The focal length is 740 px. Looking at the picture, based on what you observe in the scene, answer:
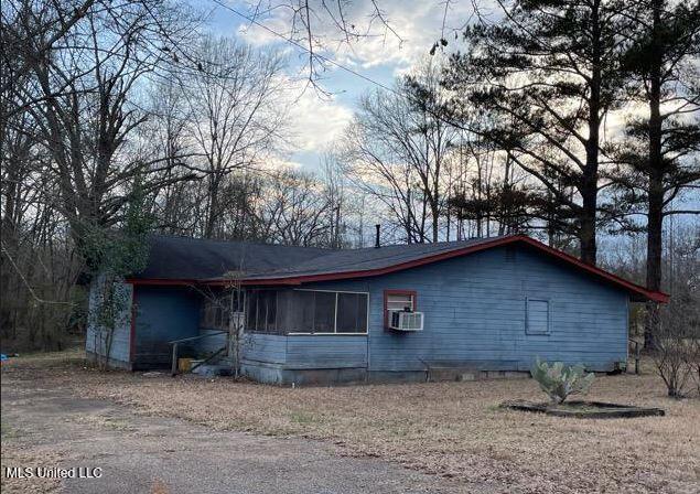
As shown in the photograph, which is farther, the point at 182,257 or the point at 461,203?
the point at 461,203

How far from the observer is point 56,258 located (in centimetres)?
1536

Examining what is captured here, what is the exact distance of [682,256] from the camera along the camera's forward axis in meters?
37.3

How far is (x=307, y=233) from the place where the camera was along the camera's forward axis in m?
45.6

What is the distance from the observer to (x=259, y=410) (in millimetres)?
11664

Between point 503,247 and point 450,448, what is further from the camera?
point 503,247

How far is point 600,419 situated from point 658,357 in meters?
5.44

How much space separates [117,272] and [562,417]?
11648 mm

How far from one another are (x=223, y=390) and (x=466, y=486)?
28.5 ft

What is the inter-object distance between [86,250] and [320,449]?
15.4 ft

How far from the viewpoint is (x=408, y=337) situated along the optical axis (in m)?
17.5

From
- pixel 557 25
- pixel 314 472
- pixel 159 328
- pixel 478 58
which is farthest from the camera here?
pixel 478 58

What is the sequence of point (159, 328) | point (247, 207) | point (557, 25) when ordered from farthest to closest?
point (247, 207) → point (159, 328) → point (557, 25)

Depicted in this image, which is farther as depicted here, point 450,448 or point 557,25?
point 557,25

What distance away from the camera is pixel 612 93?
24.1 meters

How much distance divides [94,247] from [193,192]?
91.9ft

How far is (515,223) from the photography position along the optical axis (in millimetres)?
25875

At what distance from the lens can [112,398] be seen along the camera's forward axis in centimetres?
1331

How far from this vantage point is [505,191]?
2497 centimetres

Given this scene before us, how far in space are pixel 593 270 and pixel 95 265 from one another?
13.2 metres

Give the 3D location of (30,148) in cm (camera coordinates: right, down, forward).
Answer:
(-361, -111, 832)

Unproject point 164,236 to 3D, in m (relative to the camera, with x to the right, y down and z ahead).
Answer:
(-5.70, -0.32, 22.70)

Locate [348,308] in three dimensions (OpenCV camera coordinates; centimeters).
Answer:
(-3, 139, 1673)
